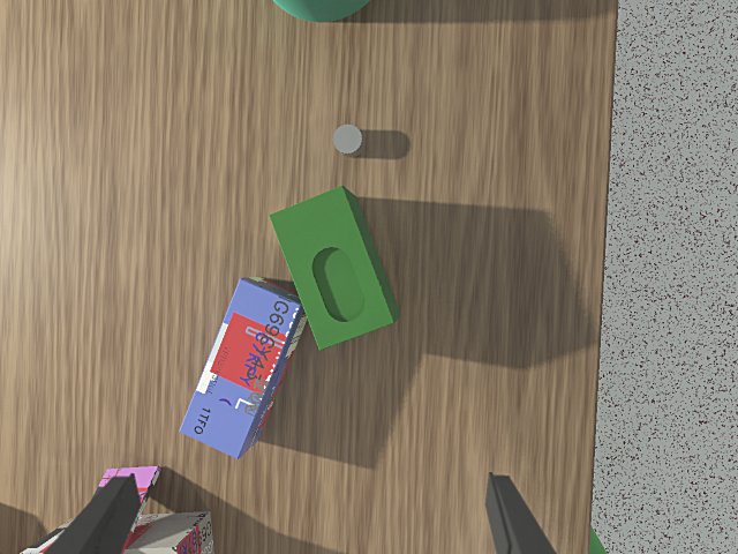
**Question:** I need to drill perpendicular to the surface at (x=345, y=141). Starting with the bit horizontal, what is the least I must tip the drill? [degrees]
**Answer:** 90°

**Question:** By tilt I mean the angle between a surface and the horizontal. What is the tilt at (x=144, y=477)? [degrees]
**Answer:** 59°

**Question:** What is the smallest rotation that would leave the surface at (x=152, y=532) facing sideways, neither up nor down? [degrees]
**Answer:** 0°

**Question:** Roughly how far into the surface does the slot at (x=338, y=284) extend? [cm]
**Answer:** 0.3 cm

